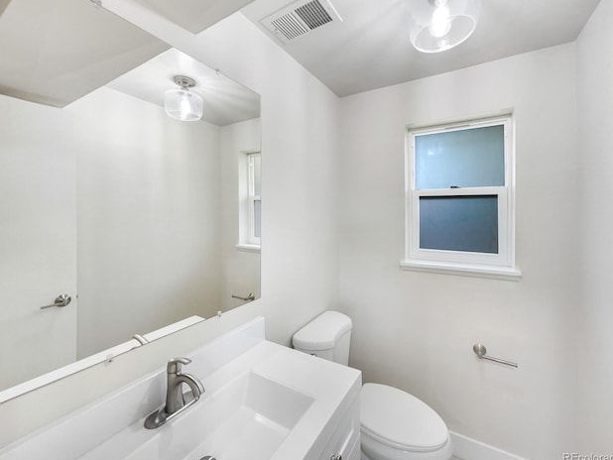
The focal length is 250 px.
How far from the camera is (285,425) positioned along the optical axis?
0.86 metres

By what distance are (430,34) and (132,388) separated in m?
1.69

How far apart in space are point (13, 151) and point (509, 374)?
2.31 m

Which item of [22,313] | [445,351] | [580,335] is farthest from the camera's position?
[445,351]

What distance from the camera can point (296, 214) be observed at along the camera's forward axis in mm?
1469

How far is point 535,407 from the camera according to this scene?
4.60 ft

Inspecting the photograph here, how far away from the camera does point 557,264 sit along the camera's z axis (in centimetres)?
132

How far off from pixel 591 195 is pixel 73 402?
6.86ft

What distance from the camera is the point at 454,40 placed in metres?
1.05

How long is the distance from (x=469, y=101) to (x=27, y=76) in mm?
1952

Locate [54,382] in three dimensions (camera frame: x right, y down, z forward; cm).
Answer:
(-63, 38, 63)

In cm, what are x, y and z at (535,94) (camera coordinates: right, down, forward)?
(126, -75, 134)

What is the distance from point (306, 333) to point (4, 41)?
1524 mm

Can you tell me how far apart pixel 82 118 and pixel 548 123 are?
205 centimetres

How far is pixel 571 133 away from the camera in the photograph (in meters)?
1.28

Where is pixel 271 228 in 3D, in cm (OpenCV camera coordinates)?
(-18, -1, 128)

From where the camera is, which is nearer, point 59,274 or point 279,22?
point 59,274

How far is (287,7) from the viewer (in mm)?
1065

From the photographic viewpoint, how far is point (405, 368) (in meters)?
1.74

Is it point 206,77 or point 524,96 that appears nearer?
point 206,77

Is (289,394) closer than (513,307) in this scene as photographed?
Yes

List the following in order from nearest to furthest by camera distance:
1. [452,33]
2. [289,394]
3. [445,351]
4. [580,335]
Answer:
[289,394] → [452,33] → [580,335] → [445,351]

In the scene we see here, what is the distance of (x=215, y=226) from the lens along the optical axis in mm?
1089
